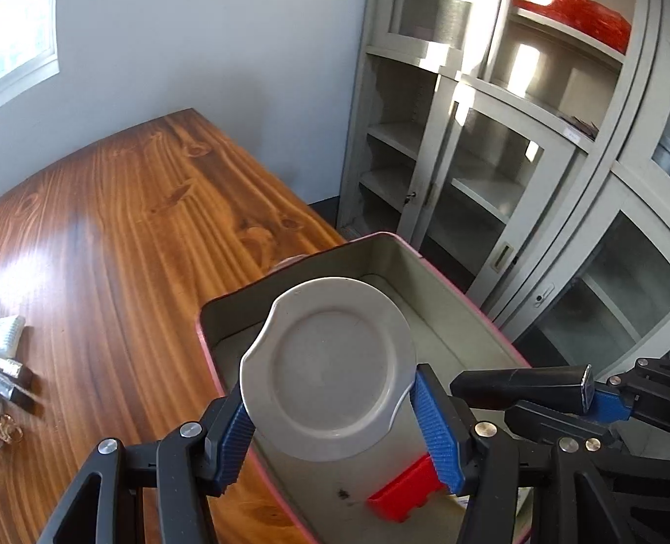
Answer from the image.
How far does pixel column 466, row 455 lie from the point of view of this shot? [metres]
about 0.065 metres
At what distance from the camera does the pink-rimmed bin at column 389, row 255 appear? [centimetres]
about 27.6 centimetres
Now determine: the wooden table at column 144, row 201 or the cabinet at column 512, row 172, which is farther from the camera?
the cabinet
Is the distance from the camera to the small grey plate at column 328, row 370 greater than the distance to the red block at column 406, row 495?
no
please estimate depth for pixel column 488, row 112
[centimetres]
about 65.1 centimetres
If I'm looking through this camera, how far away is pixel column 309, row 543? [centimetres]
about 13.7 centimetres
